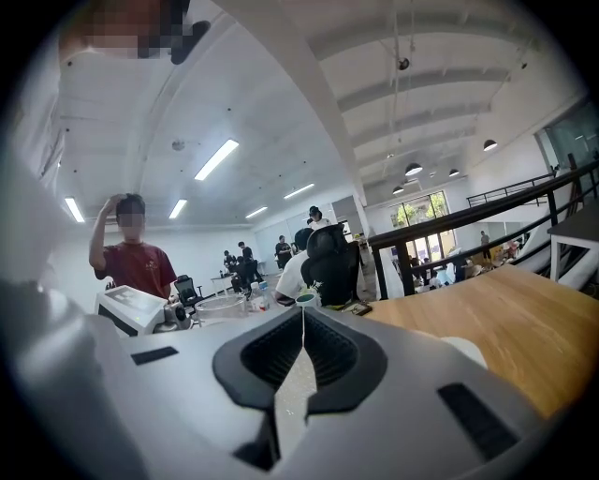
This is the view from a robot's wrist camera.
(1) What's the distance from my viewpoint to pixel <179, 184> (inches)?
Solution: 125.2 in
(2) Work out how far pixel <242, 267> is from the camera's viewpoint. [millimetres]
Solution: 3328 mm
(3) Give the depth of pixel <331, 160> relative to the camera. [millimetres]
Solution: 4528 mm
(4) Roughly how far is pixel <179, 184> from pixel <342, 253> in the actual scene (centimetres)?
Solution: 473.1 cm
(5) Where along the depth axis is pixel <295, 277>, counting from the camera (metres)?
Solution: 1.017 m
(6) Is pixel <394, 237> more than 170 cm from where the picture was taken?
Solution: No
